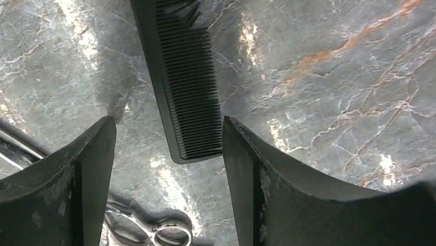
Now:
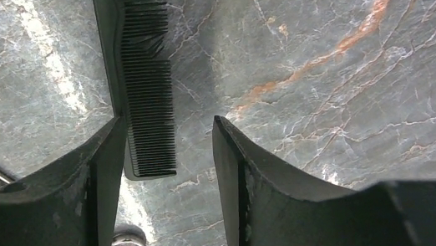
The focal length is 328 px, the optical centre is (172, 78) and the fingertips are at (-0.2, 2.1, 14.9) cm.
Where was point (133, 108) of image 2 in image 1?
[174, 85]
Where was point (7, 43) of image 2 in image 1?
[42, 21]
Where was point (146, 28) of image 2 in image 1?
out of view
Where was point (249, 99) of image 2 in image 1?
[298, 71]
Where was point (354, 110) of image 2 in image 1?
[423, 81]
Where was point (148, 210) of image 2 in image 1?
[193, 194]
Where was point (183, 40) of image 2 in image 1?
[223, 8]
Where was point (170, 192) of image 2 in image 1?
[215, 175]
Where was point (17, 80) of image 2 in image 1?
[54, 60]
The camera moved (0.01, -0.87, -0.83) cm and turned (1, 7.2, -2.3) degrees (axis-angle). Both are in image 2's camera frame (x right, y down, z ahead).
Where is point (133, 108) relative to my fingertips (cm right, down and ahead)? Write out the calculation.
Same point in image 1: (174, 85)
Lens distortion: small
With the camera's turn undone = (174, 85) rotated by (-1, -7.2, 2.3) degrees = (132, 90)
Shift in y = 90 - 108 = -18 px
Pixels from centre = 90 - 78 = 12 px
Depth = (focal length · move down - pixels from centre · move ahead) / shift = (328 · (-0.87) - 12 · (-0.83)) / (-18) = (-285.36 - (-9.96)) / (-18) = -275.4 / (-18) = 15.3 cm
Right of the camera = (x - centre x) · depth / focal length = (133 - 172) · 15.3 / 328 = -1.8 cm
Down from the camera = (y - centre y) · depth / focal length = (108 - 78) · 15.3 / 328 = 1.4 cm
From the fingertips = (right, down, depth) - fingertips = (-1.8, 1.4, 15.3) - (-0.2, 2.1, 14.9) = (-1.6, -0.7, 0.4) cm
Is that point where the fingertips would close? maybe
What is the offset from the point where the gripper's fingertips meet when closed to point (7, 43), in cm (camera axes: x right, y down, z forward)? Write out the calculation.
Same point in image 1: (42, 21)
Lens distortion: small
With the camera's turn undone = (42, 21) rotated by (-1, -7.2, 2.3) degrees = (-5, 17)
Shift in y = 17 - 43 = -26 px
Pixels from centre = 17 - 78 = -61 px
Depth = (focal length · move down - pixels from centre · move ahead) / shift = (328 · (-0.87) - (-61) · (-0.83)) / (-26) = (-285.36 - 50.63) / (-26) = -335.99 / (-26) = 12.9 cm
Right of the camera = (x - centre x) · depth / focal length = (7 - 172) · 12.9 / 328 = -6.5 cm
Down from the camera = (y - centre y) · depth / focal length = (43 - 78) · 12.9 / 328 = -1.4 cm
From the fingertips = (right, down, depth) - fingertips = (-6.5, -1.4, 12.9) - (-0.2, 2.1, 14.9) = (-6.3, -3.5, -2.0) cm
Is that point where the fingertips would close? no
